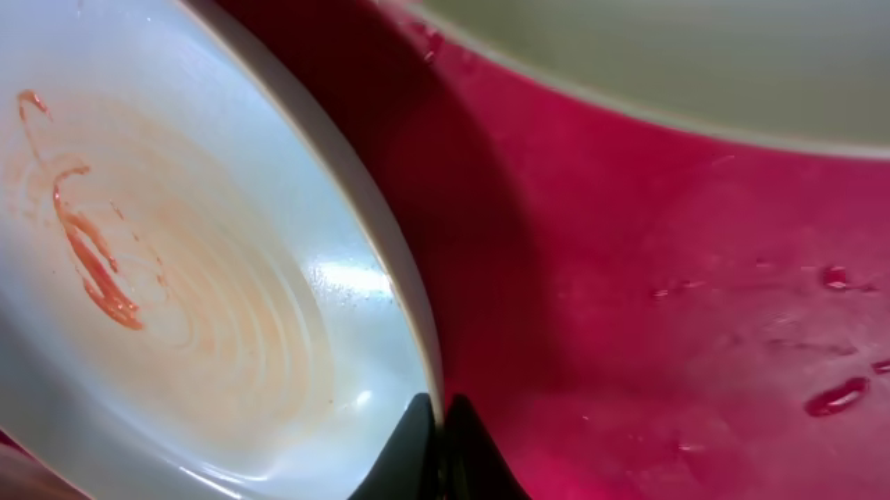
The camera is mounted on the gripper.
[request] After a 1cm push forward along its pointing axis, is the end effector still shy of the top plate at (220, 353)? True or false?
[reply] True.
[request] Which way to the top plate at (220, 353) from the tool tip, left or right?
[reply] left
